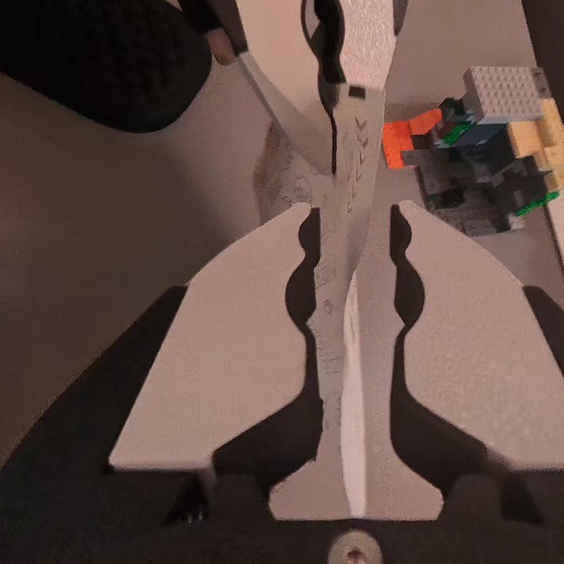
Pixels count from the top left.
Input: What's the camera depth reading for point (9, 471)? In centimeters, please.
Output: 7 cm.
Input: Is it more than 18 cm from the camera to point (502, 270)? (yes/no)
Output: No.
Input: how far apart point (502, 270) and point (27, 124)
In centimeters, please.
Output: 39 cm.
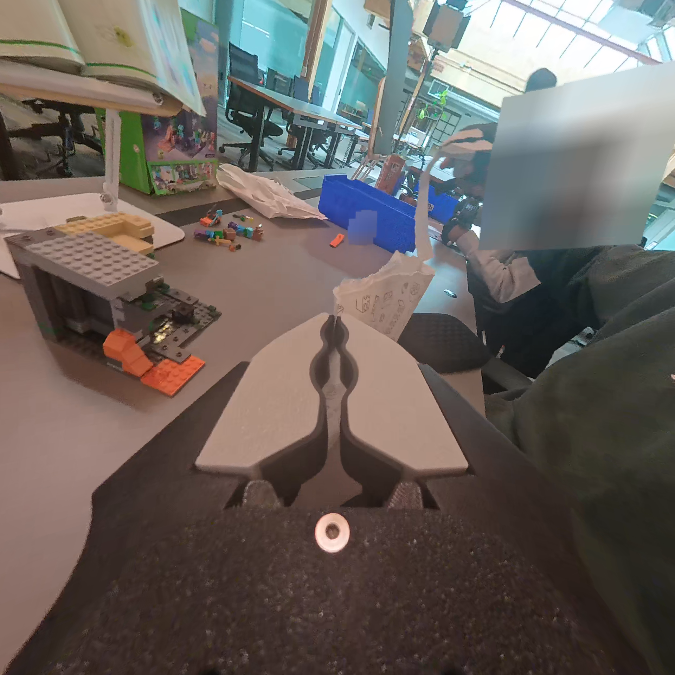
Input: What's the camera depth reading for point (655, 30)? In centimeters, please.
Output: 300 cm.
Input: Is it more than 40 cm from the camera to point (109, 228)? (yes/no)
Output: No.
Input: how far apart point (0, 140) and point (655, 30)
In centimeters, please.
Output: 560 cm.
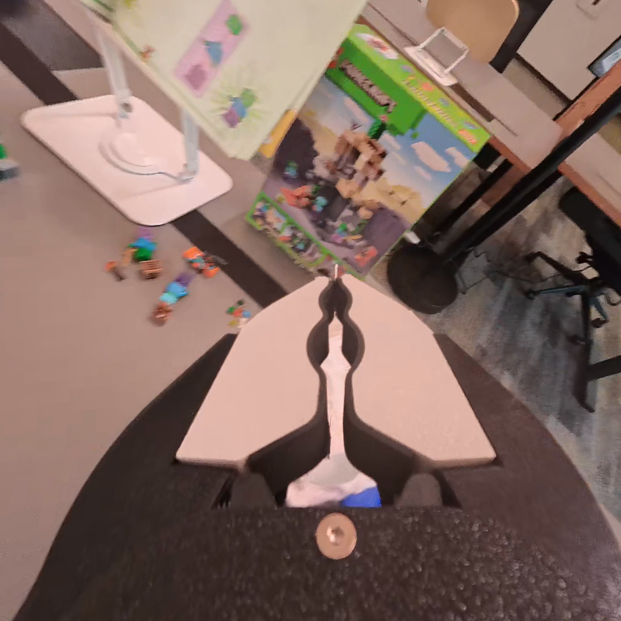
Input: What's the camera depth reading for point (355, 154)? In centimeters, please.
Output: 36 cm.
Input: Is it more than 370 cm from the camera to point (452, 305)? (yes/no)
Output: No.
Input: how far apart point (452, 305) and point (132, 410)
In centimeters, please.
Output: 163 cm.
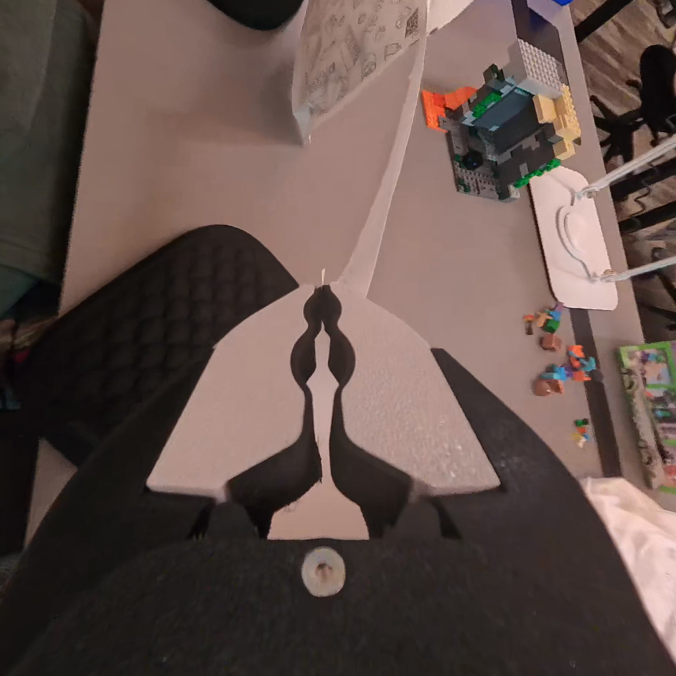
Input: What's the camera depth reading for point (503, 410)? In centimeters, please.
Output: 8 cm.
Input: Is it more than 20 cm from the camera to point (343, 161)? (yes/no)
Output: Yes.
Input: how far apart point (548, 156) and point (480, 190)
In centimeters, please.
Output: 8 cm.
